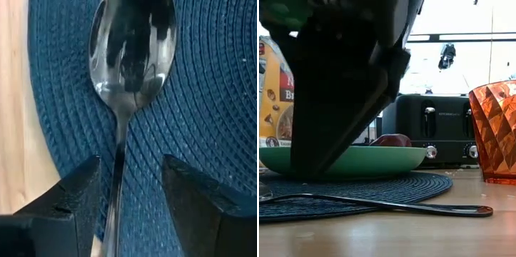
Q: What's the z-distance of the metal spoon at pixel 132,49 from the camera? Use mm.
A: 114 mm
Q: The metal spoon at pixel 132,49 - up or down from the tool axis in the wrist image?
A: up
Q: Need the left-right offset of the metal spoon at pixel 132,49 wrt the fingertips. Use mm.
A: left: 3 mm
